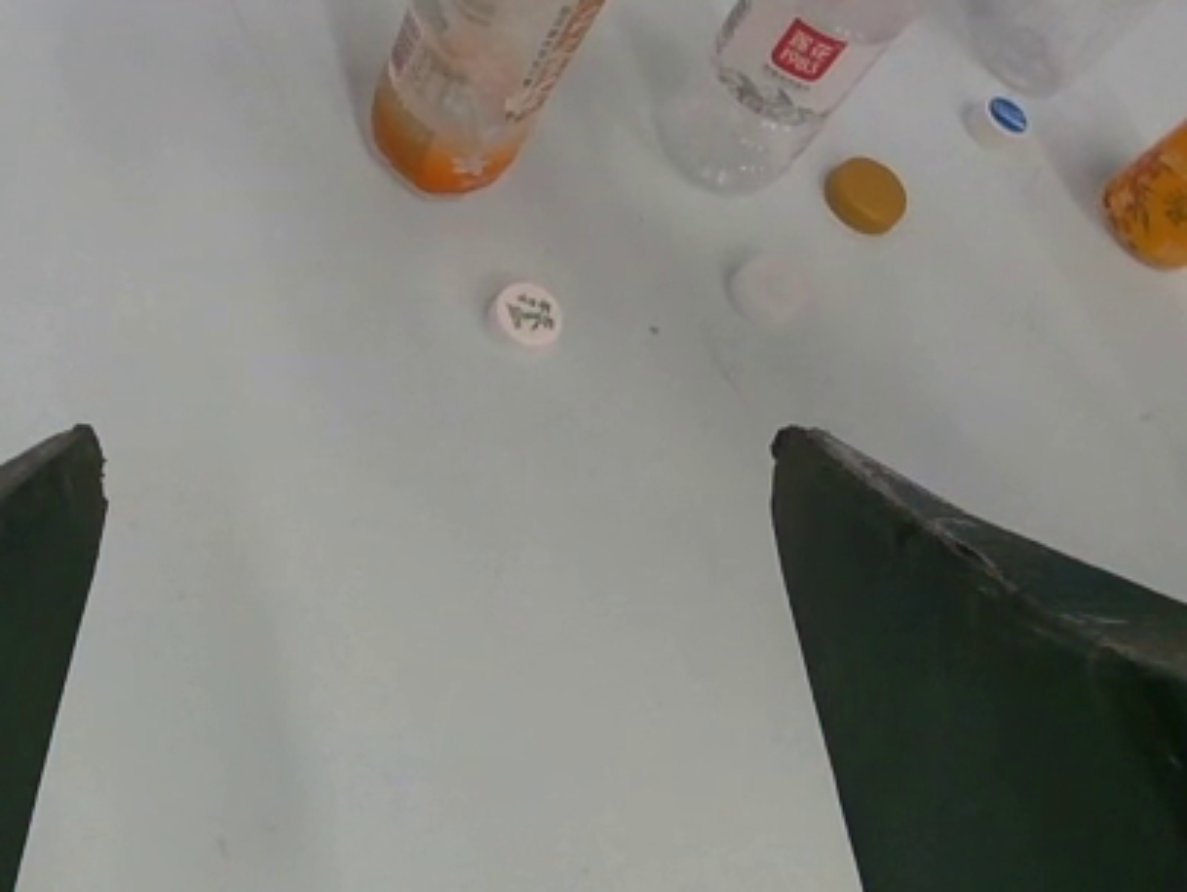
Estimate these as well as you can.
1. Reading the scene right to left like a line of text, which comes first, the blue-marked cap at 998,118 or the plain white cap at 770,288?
the blue-marked cap
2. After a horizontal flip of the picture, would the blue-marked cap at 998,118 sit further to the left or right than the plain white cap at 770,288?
left
